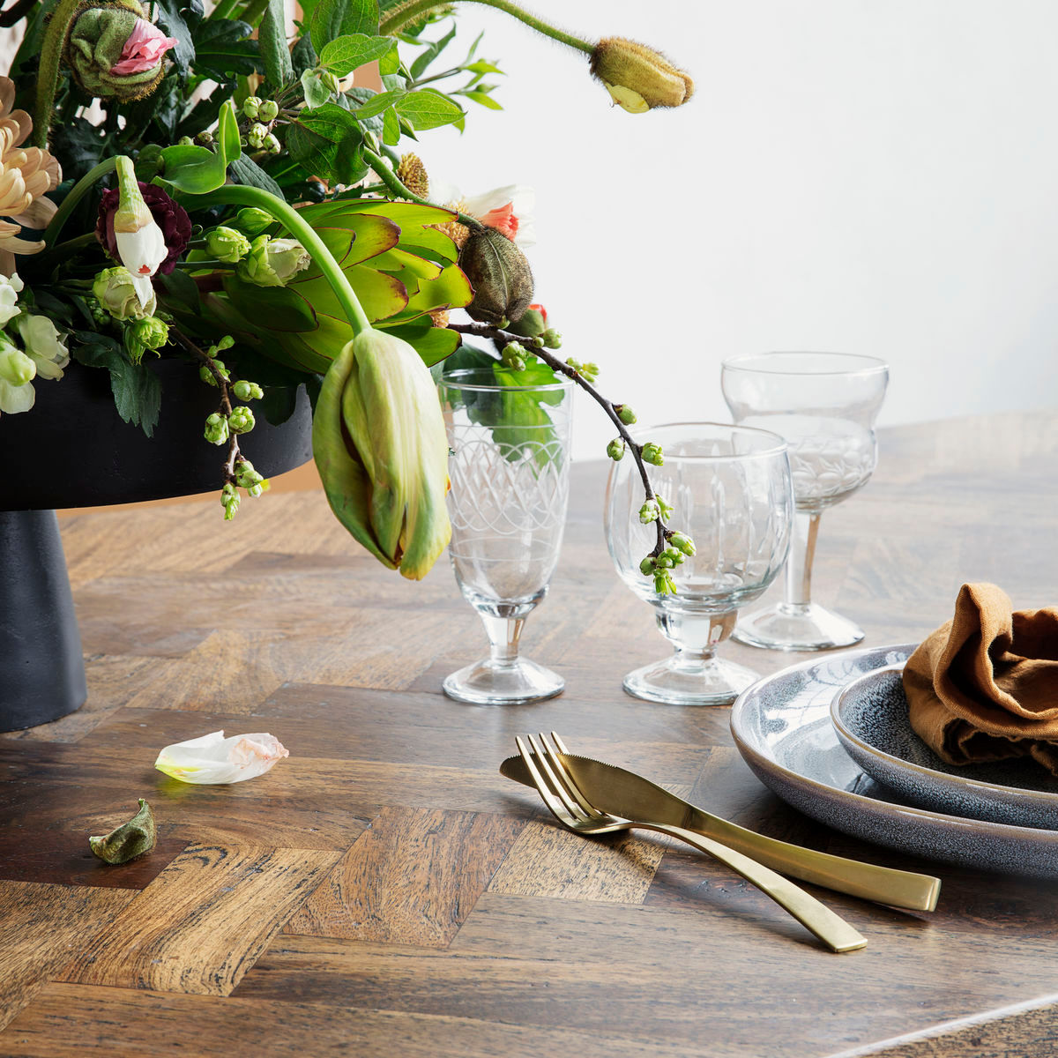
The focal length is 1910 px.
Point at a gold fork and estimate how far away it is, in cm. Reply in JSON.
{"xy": [742, 864], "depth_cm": 77.5}
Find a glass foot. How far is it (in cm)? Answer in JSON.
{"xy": [689, 681], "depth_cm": 100.6}
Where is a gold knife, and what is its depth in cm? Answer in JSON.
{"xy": [734, 836], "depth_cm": 80.1}
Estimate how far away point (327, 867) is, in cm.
80.4
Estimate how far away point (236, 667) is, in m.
1.051
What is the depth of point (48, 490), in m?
0.845
